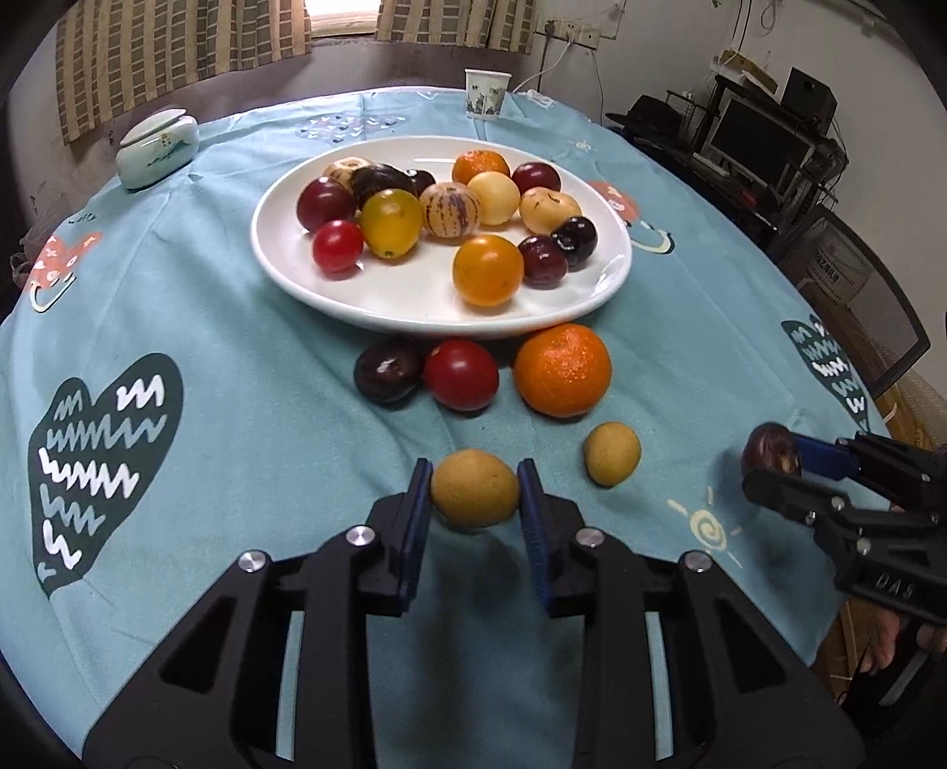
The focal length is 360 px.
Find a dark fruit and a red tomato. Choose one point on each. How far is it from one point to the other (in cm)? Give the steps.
Dark fruit: pixel (389, 370), depth ≈ 14.8 cm
Red tomato: pixel (461, 375), depth ≈ 14.7 cm
Offset in the image plane ≈ 3.0 cm
Depth offset = 14.8 - 14.7 = 0.1 cm
Distance = sqrt(offset in the image plane^2 + depth offset^2) = sqrt(3.0^2 + 0.1^2) = 3.0 cm
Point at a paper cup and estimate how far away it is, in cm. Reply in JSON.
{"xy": [485, 86], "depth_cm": 42.1}
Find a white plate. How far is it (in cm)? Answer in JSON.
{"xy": [409, 294], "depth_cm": 19.6}
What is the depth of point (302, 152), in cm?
33.1
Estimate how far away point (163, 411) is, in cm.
13.5
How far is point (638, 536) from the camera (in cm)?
13.5
